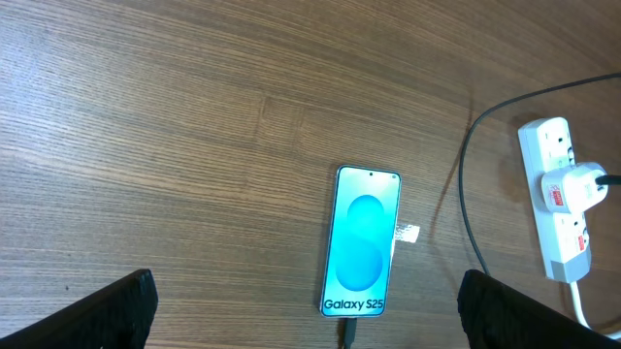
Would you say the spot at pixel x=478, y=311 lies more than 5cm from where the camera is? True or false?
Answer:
True.
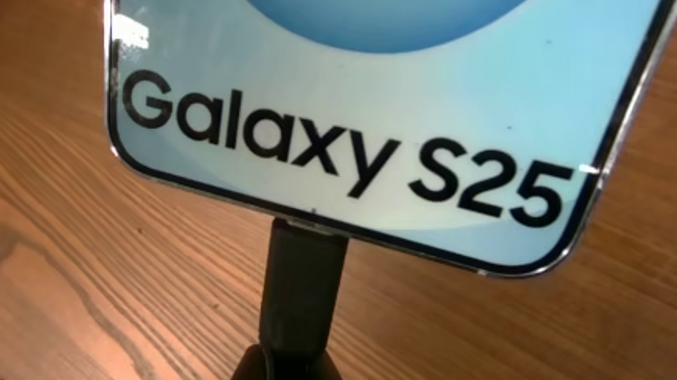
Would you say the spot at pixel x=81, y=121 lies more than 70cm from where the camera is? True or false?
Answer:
False.
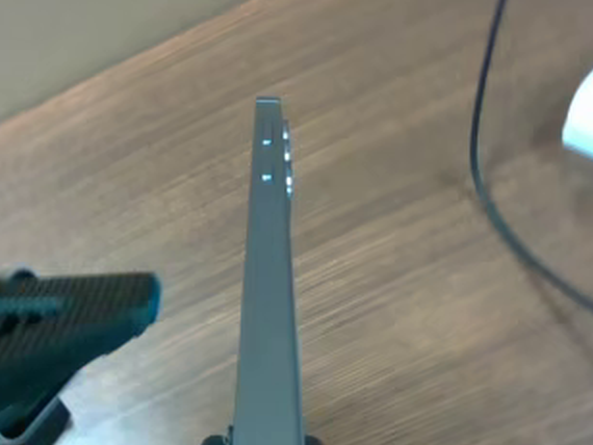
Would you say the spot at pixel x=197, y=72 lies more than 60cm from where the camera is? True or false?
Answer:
False.
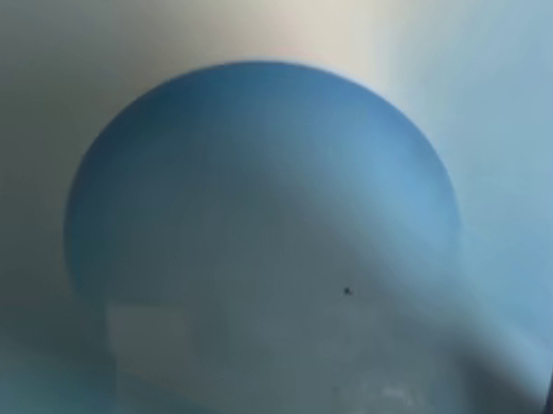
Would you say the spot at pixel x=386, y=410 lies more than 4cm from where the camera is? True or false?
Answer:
True.
